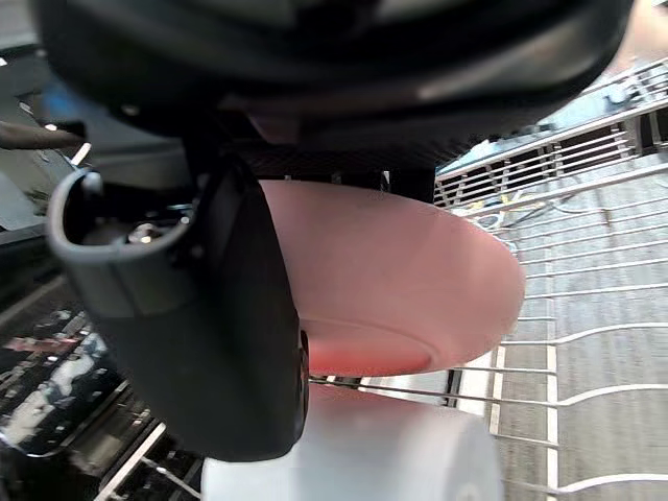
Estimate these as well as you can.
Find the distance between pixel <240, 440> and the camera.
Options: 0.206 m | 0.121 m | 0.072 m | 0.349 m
0.072 m
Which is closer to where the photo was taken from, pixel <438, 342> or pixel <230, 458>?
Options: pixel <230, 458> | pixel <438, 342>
pixel <230, 458>
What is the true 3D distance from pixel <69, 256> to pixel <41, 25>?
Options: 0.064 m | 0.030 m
0.030 m
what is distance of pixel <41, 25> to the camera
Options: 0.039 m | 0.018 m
0.039 m
